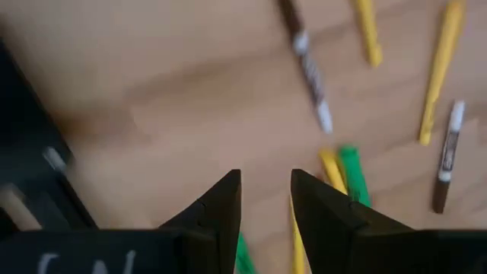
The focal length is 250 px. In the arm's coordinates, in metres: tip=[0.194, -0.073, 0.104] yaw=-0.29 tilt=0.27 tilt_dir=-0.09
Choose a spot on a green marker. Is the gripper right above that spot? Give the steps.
Green marker: pixel (348, 155)
Where the gripper would land: (222, 123)
Offset right in the picture ≈ 0.120 m
Offset up in the picture ≈ -0.036 m
Picture right, in the arm's axes = (cos(yaw), sin(yaw)) = (cos(-0.29), sin(-0.29)) = (0.958, -0.286)
Picture up, in the arm's axes = (-sin(yaw), cos(yaw)) = (0.286, 0.958)
Move = offset right × picture right + offset up × picture up = 0.120 × (0.958, -0.286) + (-0.036) × (0.286, 0.958) = (0.105, -0.069) m
Target = tip + move = (0.194, -0.073) + (0.105, -0.069) = (0.299, -0.142) m
Distance to move = √(0.105² + (-0.069)²) = 0.126 m
Lined up (within 0.02 m)? 0.126 ≥ 0.02, so no
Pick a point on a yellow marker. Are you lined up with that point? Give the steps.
Yellow marker: pixel (447, 53)
Where the gripper would land: (222, 123)
Offset right in the picture ≈ 0.212 m
Offset up in the picture ≈ 0.059 m
Picture right, in the arm's axes = (cos(yaw), sin(yaw)) = (cos(-0.29), sin(-0.29)) = (0.958, -0.286)
Picture up, in the arm's axes = (-sin(yaw), cos(yaw)) = (0.286, 0.958)
Move = offset right × picture right + offset up × picture up = 0.212 × (0.958, -0.286) + 0.059 × (0.286, 0.958) = (0.220, -0.004) m
Target = tip + move = (0.194, -0.073) + (0.220, -0.004) = (0.414, -0.077) m
Distance to move = √(0.220² + (-0.004)²) = 0.220 m
Lined up (within 0.02 m)? 0.220 ≥ 0.02, so no
